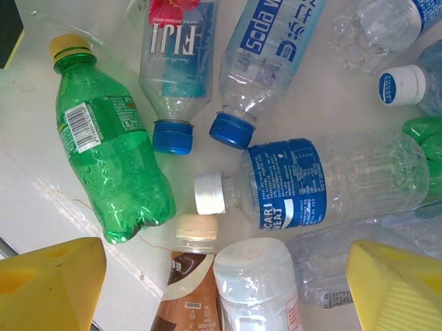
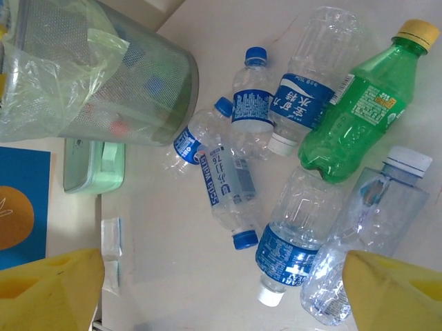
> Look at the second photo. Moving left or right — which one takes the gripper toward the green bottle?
right
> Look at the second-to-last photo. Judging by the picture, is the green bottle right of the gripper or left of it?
left
